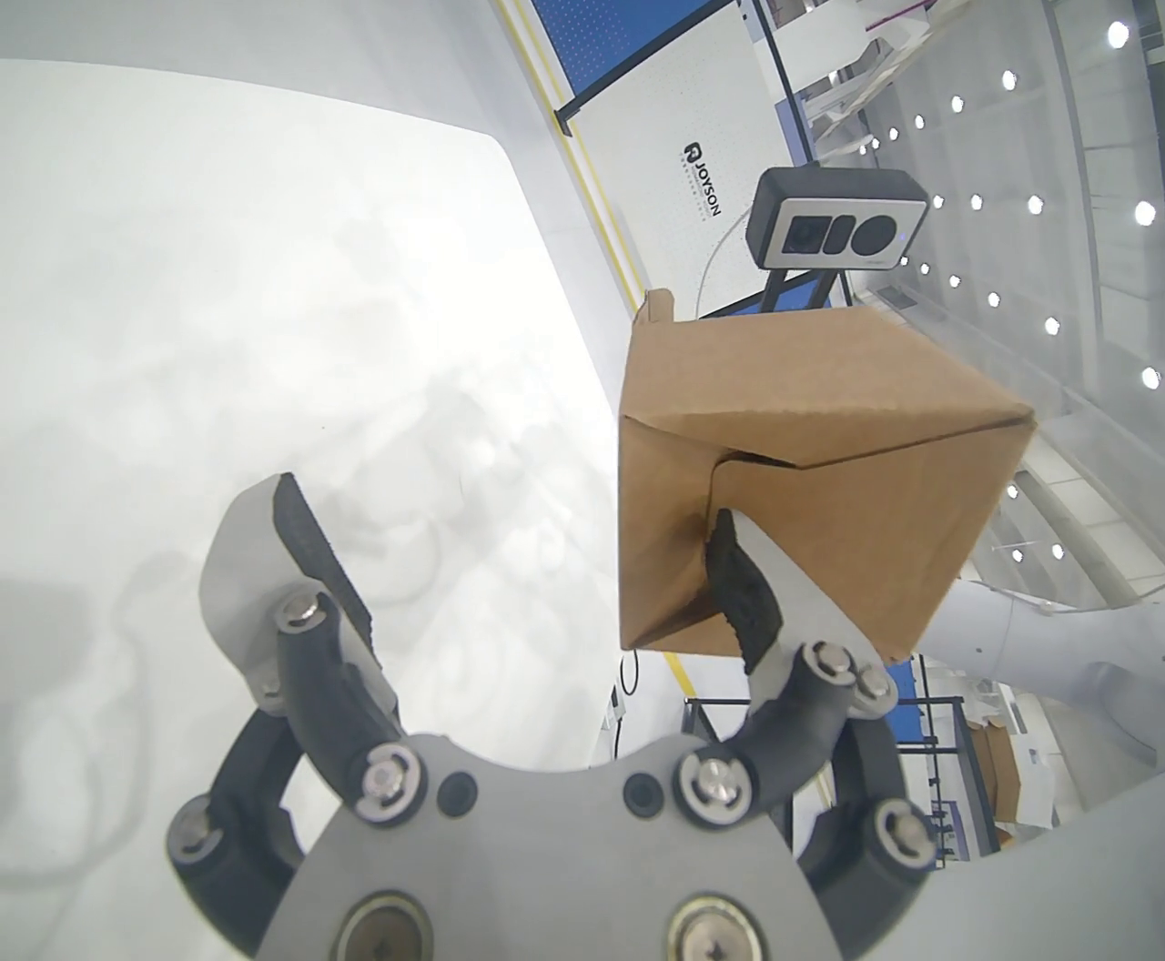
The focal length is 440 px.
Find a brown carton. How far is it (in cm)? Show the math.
Pixel: (867, 451)
Edges: (619, 467), (998, 500)
Span in the image = sqrt((998 - 619)**2 + (500 - 467)**2) = 380 px
Real span ~ 8.5 cm
Distance from the camera = focal length * real span / span in the image = 440 * 8.5 / 380 = 9.8 cm
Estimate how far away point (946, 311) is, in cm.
510.8
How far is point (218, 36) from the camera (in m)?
0.856
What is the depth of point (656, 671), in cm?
193.8
